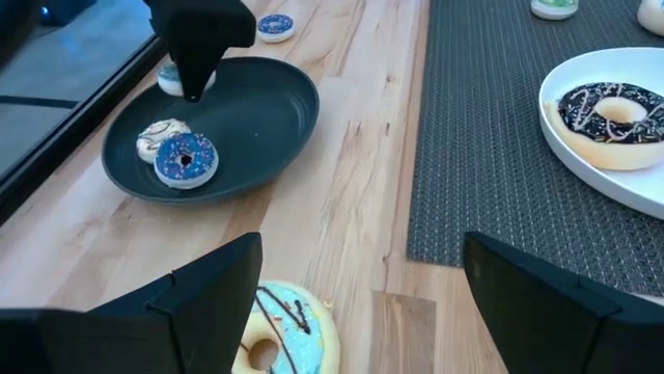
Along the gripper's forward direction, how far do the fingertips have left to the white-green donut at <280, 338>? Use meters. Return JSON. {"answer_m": 0.039}
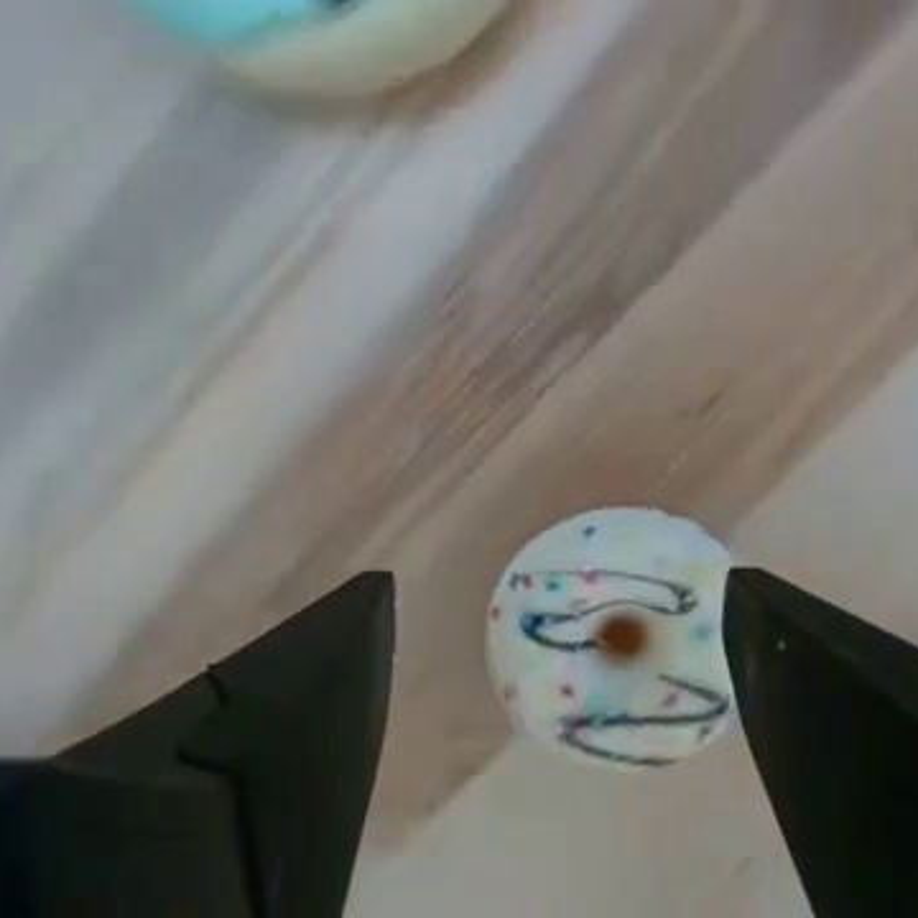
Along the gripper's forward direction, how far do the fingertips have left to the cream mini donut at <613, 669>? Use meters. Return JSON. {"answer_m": 0.027}
